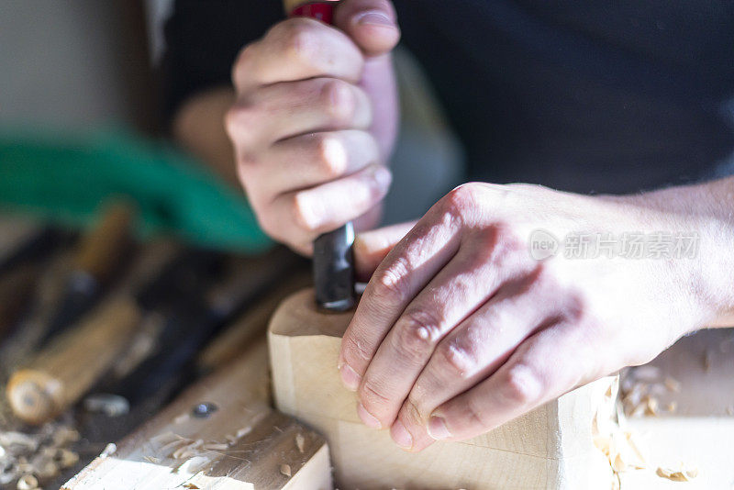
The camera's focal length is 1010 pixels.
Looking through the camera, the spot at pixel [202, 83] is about 80.7 centimetres away.
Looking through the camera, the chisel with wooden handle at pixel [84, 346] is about 61.8 centimetres away.
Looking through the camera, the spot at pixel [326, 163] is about 55.0 centimetres away.
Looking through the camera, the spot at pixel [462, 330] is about 44.8 centimetres away.
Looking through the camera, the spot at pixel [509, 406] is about 43.9 centimetres away.
